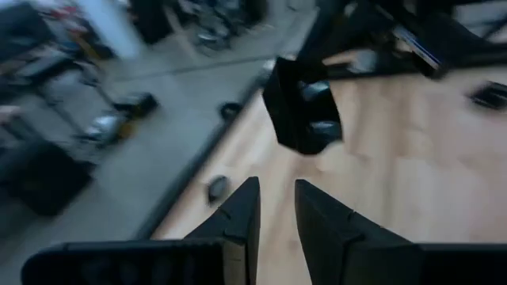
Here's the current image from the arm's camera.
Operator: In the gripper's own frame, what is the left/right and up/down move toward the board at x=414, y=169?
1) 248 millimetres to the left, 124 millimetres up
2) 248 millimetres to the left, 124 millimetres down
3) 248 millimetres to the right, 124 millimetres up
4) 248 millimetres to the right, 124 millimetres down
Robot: 4
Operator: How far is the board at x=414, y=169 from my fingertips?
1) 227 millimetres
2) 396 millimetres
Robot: 2
